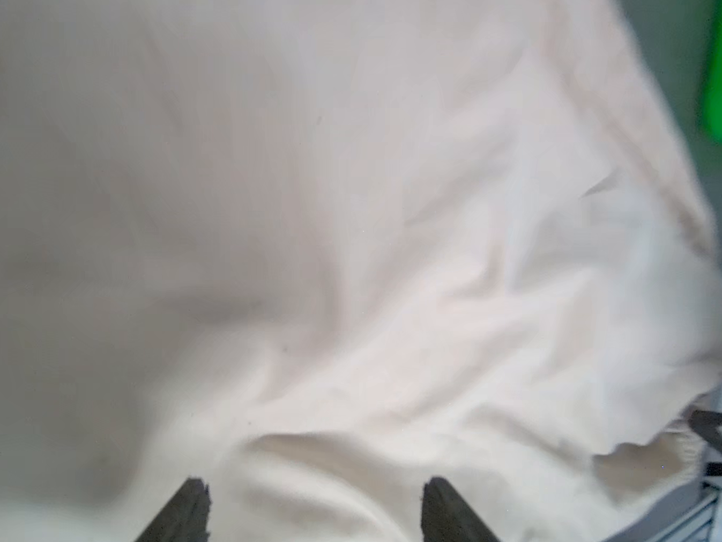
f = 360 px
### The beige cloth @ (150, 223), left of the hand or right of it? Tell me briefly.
Left!

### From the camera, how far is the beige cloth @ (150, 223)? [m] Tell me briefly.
Around 0.122 meters.

